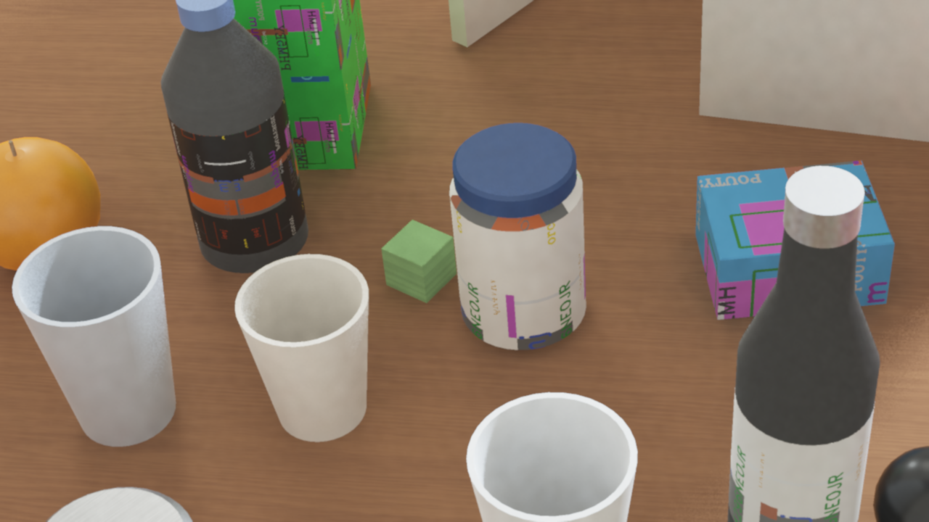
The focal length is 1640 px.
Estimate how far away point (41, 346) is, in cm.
82.9
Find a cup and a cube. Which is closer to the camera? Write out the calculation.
Cup: pixel (316, 369), depth ≈ 82.3 cm
Cube: pixel (419, 261), depth ≈ 92.6 cm
Depths: 82.3 < 92.6
Answer: cup
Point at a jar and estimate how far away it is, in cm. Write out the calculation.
Position in the image: (519, 235)
Endpoints: (511, 123), (526, 349)
Size in pixels = √((526 − 511)² + (349 − 123)²) = 226 px
Actual size ≈ 12.5 cm
Depth = focal length × actual size / size in pixels = 1640 × 12.5 / 226 = 90.7 cm
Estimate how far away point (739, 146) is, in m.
1.03
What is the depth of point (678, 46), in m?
1.11
